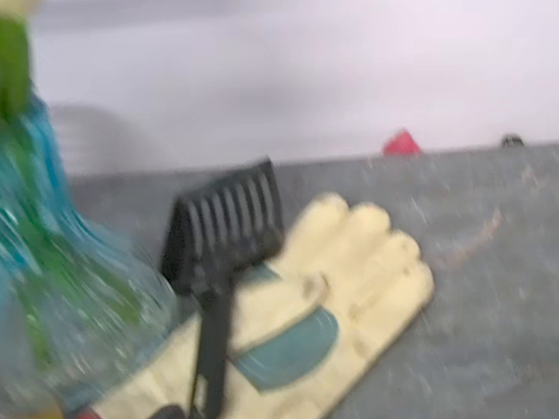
**Question:** Which one is closer to the lens, pixel (180, 241) or pixel (365, 277), in this image?
Options: pixel (180, 241) | pixel (365, 277)
**Answer:** pixel (365, 277)

**Question:** Checking: how far is pixel (279, 66) from my camera right now?
Options: 22.2 centimetres | 14.5 centimetres | 34.0 centimetres | 52.0 centimetres
**Answer:** 52.0 centimetres

**Question:** Could you work out the distance between pixel (534, 123) and pixel (365, 277)?
Options: 52.7 centimetres | 24.8 centimetres
**Answer:** 24.8 centimetres

